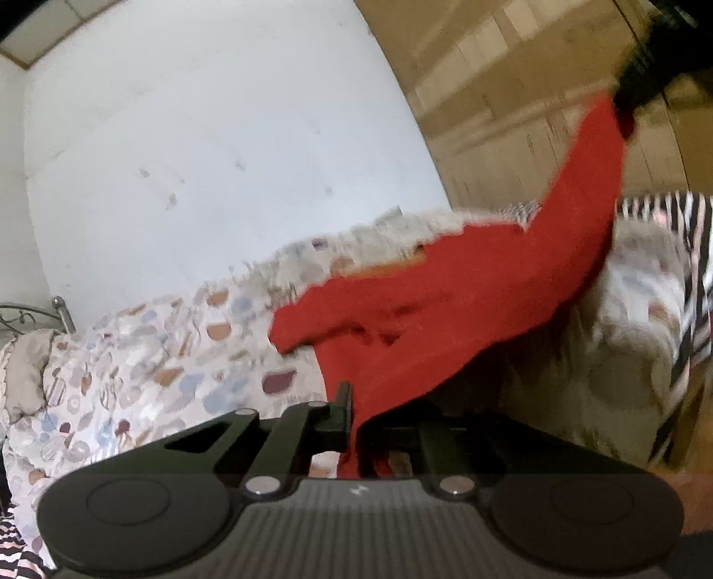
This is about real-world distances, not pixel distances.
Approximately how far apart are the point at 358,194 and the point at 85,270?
1.582 m

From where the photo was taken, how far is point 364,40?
144.1cm

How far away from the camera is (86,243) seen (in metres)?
1.321

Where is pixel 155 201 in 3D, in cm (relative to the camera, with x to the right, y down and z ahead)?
(-105.3, -55.6, 138.8)

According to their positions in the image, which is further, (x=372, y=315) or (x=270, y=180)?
(x=270, y=180)

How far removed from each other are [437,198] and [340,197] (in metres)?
0.531

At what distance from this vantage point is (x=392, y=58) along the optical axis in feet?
4.647

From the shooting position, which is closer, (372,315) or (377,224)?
(372,315)

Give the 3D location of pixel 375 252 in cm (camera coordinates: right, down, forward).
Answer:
(3.2, -12.8, 73.0)

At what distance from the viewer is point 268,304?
2.210ft

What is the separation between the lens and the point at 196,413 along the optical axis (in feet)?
1.138

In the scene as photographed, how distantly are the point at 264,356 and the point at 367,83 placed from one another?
1.681 meters

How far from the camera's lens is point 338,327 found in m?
0.383

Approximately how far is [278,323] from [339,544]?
1.558 ft

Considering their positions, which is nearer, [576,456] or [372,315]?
[576,456]

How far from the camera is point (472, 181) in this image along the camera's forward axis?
140.0cm

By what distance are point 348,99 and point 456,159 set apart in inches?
26.10

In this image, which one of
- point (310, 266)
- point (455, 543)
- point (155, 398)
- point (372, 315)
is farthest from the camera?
point (310, 266)

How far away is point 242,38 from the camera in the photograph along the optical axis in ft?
4.278

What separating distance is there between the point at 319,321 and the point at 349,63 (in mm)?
1732

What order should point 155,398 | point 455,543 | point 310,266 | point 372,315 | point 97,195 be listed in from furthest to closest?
point 97,195
point 310,266
point 155,398
point 372,315
point 455,543

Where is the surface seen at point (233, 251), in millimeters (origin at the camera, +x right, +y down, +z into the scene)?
(-629, -285, 1529)

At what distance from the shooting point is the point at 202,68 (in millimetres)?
1299
